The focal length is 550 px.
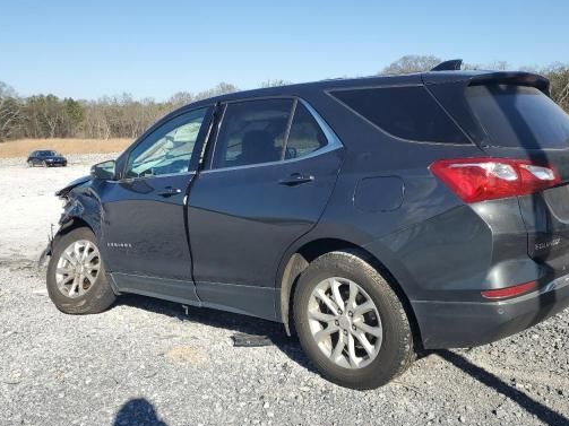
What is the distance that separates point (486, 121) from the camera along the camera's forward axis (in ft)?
9.81

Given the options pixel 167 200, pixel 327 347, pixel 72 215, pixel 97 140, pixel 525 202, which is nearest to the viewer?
pixel 525 202

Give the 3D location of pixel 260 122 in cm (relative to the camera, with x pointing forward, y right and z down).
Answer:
(382, -16, -62)

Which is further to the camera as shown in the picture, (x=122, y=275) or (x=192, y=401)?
(x=122, y=275)

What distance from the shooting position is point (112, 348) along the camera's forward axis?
13.8ft

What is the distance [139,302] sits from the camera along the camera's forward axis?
5416mm

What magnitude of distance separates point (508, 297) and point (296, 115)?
1.72 metres

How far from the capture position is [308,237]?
3319mm

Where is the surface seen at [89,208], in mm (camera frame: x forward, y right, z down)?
(4998, -1748, -40)

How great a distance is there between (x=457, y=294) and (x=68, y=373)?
2.65 m

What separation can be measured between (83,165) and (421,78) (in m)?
45.8

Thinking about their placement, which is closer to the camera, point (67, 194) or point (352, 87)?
point (352, 87)

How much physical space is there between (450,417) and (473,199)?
1.19 m

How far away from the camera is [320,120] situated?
11.3 ft

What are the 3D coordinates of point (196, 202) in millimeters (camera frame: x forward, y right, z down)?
(3935, -627, -72)

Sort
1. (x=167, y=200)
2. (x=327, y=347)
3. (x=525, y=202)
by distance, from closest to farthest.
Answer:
(x=525, y=202)
(x=327, y=347)
(x=167, y=200)

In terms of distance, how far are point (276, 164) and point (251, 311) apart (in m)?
1.02

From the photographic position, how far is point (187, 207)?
4.00 metres

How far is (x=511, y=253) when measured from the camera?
2.77 meters

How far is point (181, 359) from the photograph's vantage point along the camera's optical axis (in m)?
3.92

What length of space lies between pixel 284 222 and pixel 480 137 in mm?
1245

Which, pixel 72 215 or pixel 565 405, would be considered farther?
pixel 72 215

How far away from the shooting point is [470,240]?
109 inches
